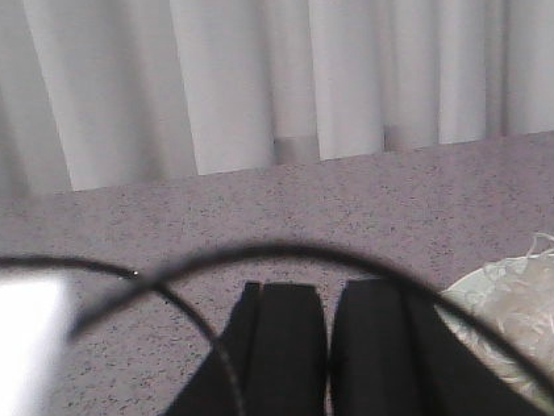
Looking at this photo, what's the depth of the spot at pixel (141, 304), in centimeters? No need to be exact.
It's about 49 centimeters away.

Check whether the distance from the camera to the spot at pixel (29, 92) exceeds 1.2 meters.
Nope.

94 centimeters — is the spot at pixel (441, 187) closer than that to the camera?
Yep.

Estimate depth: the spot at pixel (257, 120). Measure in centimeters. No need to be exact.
68 centimeters or so.

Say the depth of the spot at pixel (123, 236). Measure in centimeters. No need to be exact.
It's 59 centimeters away.

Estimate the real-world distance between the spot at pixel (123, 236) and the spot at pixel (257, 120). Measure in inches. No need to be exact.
Close to 7 inches.

